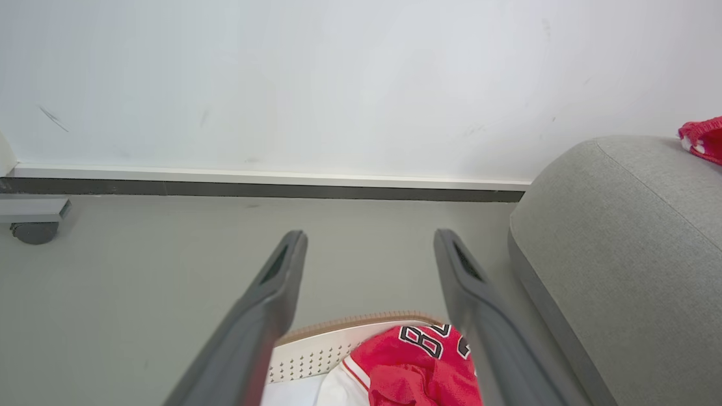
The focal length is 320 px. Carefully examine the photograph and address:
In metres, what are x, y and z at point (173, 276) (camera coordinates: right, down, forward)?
(-0.334, 0.131, 0.554)

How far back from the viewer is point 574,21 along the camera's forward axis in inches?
23.41

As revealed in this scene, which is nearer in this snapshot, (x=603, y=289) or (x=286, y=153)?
(x=603, y=289)

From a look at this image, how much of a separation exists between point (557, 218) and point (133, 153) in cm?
79.7

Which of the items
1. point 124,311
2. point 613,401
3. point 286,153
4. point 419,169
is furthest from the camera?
point 419,169

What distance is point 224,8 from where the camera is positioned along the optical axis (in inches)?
19.71

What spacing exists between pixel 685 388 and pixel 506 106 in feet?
1.844

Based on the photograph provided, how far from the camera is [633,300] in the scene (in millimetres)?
390

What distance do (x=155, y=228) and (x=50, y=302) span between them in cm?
20.0

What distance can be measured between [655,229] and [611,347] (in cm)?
17.0

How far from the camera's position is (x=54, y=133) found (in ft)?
1.882

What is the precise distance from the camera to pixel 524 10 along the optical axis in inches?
22.41

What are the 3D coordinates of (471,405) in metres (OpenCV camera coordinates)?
(0.115, 0.211, 0.318)

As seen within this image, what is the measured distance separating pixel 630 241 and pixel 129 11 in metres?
0.796

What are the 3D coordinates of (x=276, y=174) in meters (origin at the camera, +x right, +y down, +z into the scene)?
(-0.187, -0.064, 0.709)

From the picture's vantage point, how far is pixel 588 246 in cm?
45.8

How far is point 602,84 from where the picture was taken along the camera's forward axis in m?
0.693

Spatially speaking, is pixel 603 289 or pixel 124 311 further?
pixel 124 311

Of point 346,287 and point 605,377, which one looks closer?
point 605,377

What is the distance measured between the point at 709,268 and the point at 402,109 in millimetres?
523

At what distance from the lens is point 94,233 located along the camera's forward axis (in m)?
0.593

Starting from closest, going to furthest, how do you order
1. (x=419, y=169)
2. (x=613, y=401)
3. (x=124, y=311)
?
1. (x=613, y=401)
2. (x=124, y=311)
3. (x=419, y=169)

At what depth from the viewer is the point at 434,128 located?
0.703m
